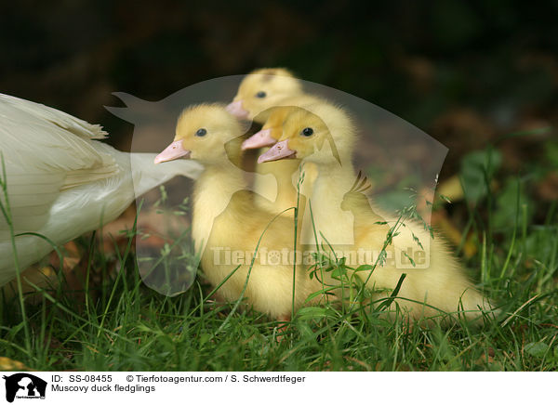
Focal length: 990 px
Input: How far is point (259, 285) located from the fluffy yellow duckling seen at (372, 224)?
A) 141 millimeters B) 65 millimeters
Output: B)
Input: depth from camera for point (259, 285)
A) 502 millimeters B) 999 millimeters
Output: A)
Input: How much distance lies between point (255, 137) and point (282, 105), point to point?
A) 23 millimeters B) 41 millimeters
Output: A)
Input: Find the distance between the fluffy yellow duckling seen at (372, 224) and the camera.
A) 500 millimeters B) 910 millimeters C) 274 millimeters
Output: A)
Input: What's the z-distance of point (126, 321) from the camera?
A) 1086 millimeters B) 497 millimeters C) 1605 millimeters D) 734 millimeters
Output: B)
